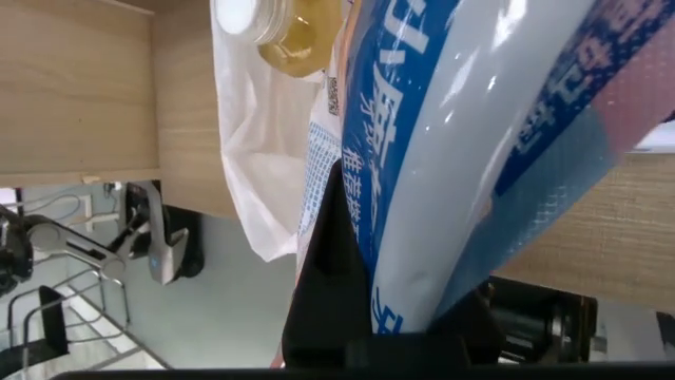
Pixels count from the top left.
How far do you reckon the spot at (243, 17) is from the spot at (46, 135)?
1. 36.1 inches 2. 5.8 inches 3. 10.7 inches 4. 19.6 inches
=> 4. 19.6 inches
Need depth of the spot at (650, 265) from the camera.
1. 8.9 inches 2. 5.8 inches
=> 1. 8.9 inches
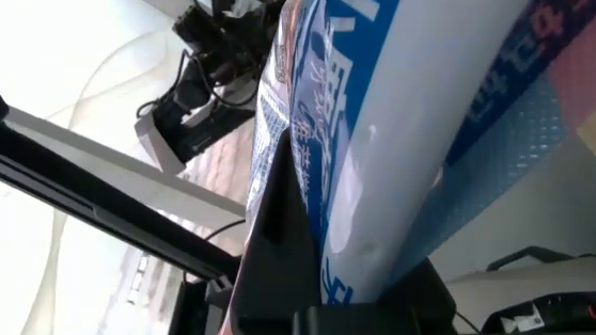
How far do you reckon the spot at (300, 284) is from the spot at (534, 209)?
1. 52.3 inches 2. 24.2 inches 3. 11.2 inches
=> 1. 52.3 inches
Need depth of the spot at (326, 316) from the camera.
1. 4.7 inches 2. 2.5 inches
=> 2. 2.5 inches
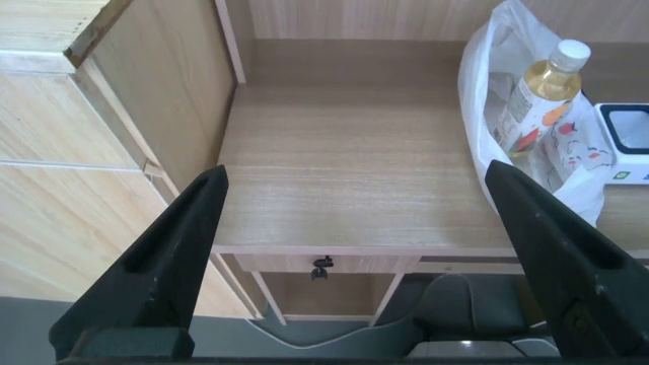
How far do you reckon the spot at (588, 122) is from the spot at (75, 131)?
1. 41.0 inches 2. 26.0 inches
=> 2. 26.0 inches
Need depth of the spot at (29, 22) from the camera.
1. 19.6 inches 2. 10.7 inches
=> 2. 10.7 inches
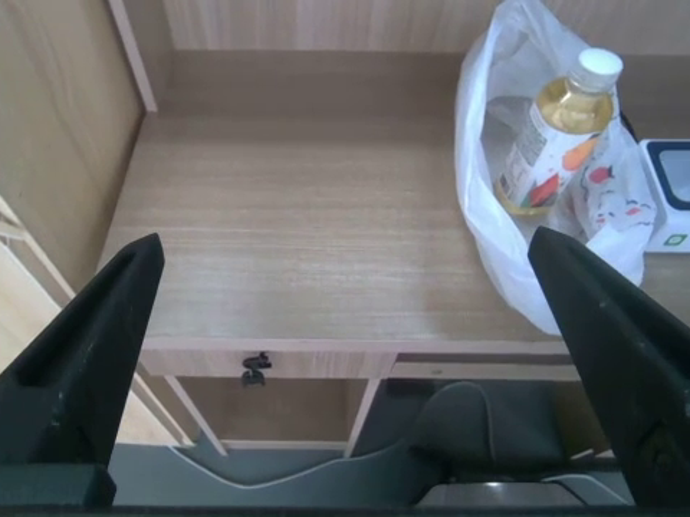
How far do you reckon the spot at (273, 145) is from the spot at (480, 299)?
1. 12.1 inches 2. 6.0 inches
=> 1. 12.1 inches
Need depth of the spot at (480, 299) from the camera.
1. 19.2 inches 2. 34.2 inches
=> 1. 19.2 inches
